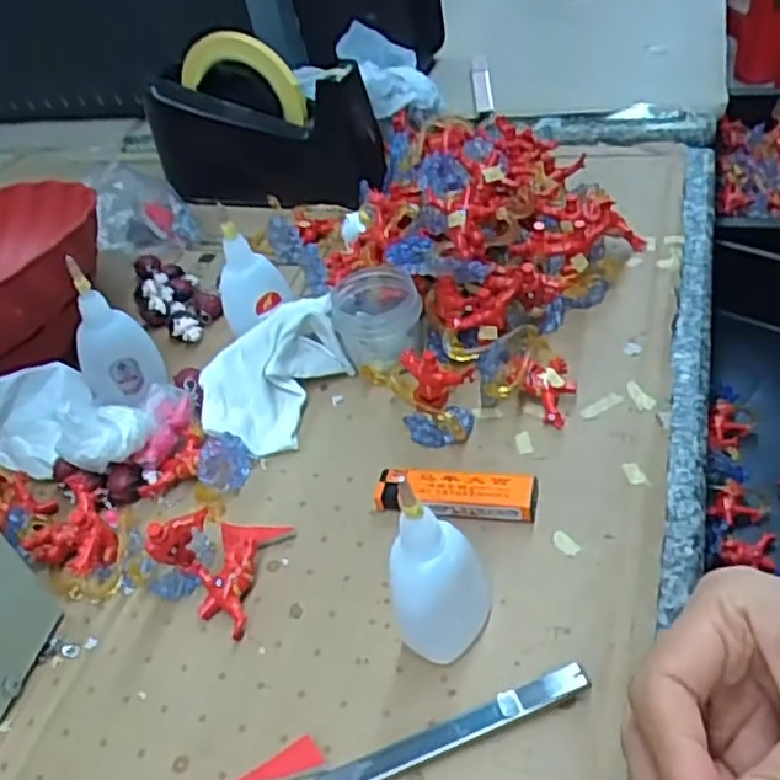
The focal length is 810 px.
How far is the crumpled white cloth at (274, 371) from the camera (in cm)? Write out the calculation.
Endpoints: (203, 429), (334, 328)
Physical size ≈ 10.0 cm
Size in the image = √((334 − 203)² + (429 − 328)²) = 165 px
Depth = focal length × physical size ÷ size in the image = 810 × 10.0 ÷ 165 = 49.1 cm
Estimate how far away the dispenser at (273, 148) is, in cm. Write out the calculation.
Endpoints: (147, 121), (377, 121)
Physical size ≈ 18.9 cm
Size in the image = 377 − 147 = 230 px
Depth = focal length × physical size ÷ size in the image = 810 × 18.9 ÷ 230 = 66.6 cm
